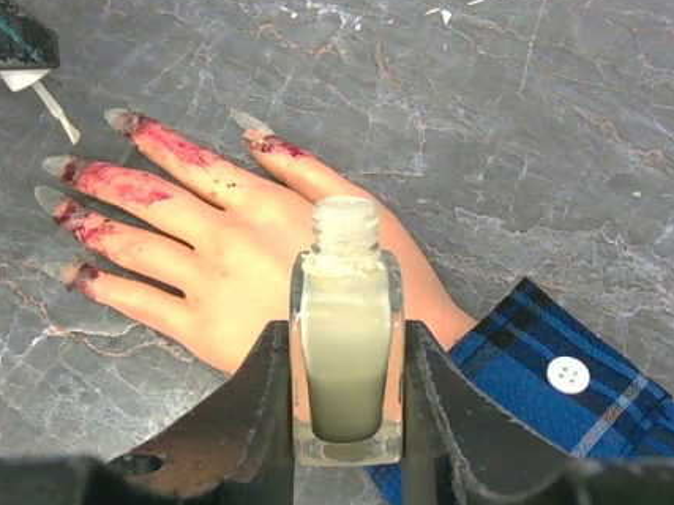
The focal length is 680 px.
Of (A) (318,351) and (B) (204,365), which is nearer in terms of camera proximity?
(A) (318,351)

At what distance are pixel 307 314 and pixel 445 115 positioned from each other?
19.6 centimetres

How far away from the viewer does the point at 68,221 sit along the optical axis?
0.268 meters

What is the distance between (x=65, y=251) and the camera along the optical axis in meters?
0.277

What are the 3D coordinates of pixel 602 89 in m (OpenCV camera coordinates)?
(0.120, -0.074, 0.304)

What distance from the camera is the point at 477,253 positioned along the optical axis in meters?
0.272

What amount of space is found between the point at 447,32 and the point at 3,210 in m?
0.211

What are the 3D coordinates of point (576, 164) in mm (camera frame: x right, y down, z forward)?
(103, -37, 288)

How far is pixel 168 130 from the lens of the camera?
10.90 inches

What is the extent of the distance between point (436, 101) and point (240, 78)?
0.089 m

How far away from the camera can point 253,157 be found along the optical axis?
0.906ft

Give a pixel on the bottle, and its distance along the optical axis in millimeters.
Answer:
[348, 344], 124 millimeters

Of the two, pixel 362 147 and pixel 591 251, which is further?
pixel 362 147

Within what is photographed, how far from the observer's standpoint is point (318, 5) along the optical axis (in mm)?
327

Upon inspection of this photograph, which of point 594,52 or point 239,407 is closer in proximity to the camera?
point 239,407

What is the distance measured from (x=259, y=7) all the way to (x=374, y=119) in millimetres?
85

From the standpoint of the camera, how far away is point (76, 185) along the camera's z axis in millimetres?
274

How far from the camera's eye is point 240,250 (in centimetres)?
23.4

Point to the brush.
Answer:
(59, 111)
